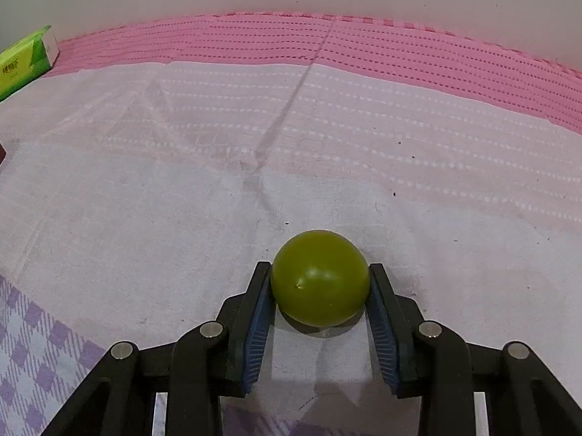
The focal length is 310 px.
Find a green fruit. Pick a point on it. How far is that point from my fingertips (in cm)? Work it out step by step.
Where the fingertips would meet: pixel (323, 275), depth ~ 12.9 cm
Green fruit: pixel (319, 278), depth ~ 10.0 cm
Ahead = object depth - fingertip depth = 10.0 - 12.9 = -2.9 cm
Right of the fingertips ~ -0.1 cm
Down from the fingertips ~ -0.7 cm
Straight-line distance = sqrt(ahead**2 + right**2 + down**2) = sqrt((-2.9)**2 + (-0.1)**2 + (-0.7)**2) = 3.0 cm
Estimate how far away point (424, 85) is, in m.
0.24
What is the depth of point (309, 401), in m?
0.09
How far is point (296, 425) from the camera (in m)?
0.09
